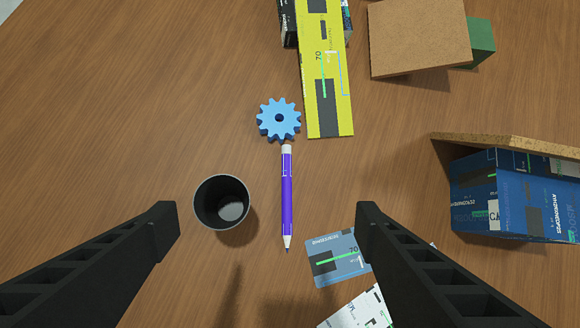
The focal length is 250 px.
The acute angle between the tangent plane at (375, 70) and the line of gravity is 63°.
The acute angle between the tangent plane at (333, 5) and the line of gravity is 78°.
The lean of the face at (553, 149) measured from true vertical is 66°.
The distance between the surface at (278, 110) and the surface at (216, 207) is 138 millimeters.
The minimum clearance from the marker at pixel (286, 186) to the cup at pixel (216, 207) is 41 millimeters.
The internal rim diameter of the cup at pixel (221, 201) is 47 millimeters.
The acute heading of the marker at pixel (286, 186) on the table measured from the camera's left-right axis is 89°.
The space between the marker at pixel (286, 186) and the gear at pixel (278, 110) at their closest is 5 millimeters.
